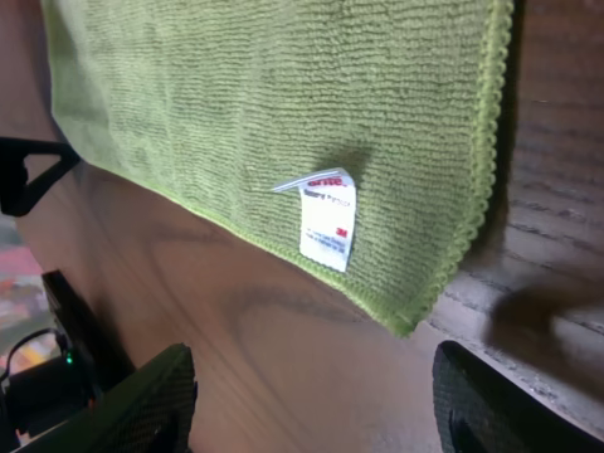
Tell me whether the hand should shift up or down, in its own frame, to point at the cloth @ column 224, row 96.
Up
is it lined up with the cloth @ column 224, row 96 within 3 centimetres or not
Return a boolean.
False
